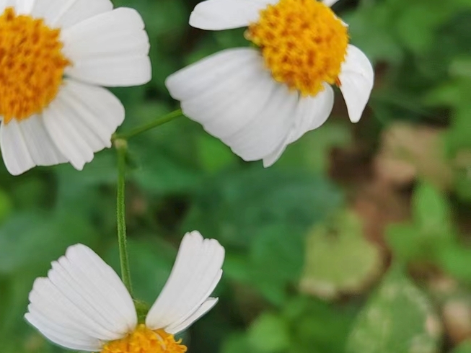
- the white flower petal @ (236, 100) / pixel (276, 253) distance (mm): 48
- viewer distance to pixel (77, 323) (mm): 97
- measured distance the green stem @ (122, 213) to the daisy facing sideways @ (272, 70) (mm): 22
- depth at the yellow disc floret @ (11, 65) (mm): 95
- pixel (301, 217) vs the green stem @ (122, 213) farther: pixel (301, 217)
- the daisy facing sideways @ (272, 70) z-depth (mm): 97
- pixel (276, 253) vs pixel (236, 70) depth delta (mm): 42
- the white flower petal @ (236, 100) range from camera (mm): 96
